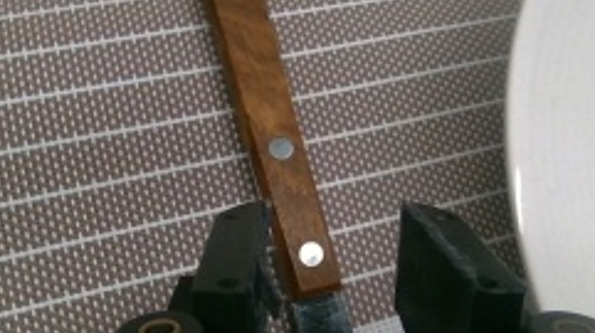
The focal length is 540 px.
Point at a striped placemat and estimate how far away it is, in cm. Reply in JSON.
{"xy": [58, 166], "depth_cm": 13.4}
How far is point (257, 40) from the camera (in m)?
0.14
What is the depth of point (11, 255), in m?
0.13
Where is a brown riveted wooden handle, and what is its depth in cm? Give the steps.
Location: (245, 33)
Edges: (240, 124), (293, 110)
Span in pixels = √((293 − 240)² + (124 − 110)²) = 55 px
Physical span ≈ 1.4 cm
Depth = focal length × physical span / span in pixels = 540 × 1.4 / 55 = 13.7 cm
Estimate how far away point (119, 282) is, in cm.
13.1
